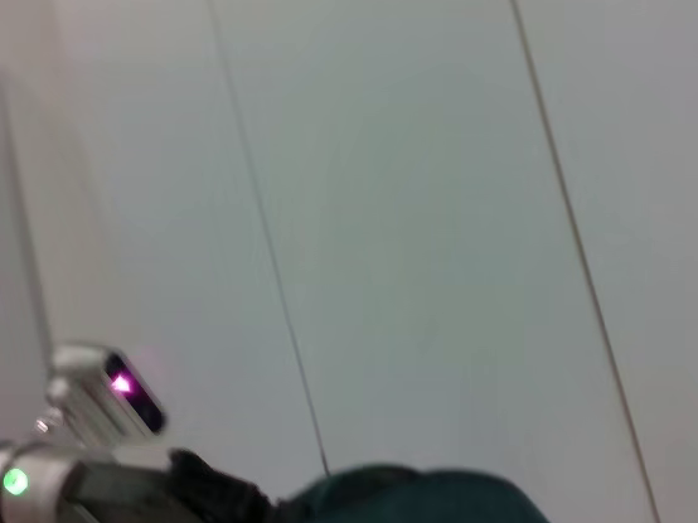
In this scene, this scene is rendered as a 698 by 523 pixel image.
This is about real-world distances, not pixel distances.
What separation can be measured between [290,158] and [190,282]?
0.847 feet

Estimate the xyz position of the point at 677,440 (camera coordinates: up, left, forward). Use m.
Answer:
(-0.121, -0.222, 0.513)

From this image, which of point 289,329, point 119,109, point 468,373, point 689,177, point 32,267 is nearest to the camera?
point 689,177

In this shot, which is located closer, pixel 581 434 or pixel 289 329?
pixel 581 434

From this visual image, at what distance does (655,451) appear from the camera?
1.726 feet

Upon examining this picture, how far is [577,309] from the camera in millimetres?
555

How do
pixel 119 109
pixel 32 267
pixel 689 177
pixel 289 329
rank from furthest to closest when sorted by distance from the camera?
pixel 32 267, pixel 119 109, pixel 289 329, pixel 689 177

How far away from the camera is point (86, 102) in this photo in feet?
3.604

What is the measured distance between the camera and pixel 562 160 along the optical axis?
0.549m

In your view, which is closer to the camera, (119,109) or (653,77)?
(653,77)

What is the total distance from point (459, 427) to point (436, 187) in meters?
0.208

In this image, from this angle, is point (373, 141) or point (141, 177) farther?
point (141, 177)

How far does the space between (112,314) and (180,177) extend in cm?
30.4

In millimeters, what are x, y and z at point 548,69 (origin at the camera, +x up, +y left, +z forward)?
(137, -143, 546)

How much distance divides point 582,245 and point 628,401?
11.5cm

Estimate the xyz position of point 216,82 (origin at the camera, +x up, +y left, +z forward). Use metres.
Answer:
(0.197, 0.146, 0.850)

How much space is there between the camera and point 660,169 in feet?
1.627

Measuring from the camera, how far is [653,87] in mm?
492

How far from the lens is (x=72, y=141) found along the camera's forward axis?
1157 mm

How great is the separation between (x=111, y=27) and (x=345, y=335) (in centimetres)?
55.2

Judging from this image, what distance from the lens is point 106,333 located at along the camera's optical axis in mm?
1158

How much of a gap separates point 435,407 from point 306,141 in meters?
0.285

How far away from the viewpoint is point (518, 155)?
1.887 ft
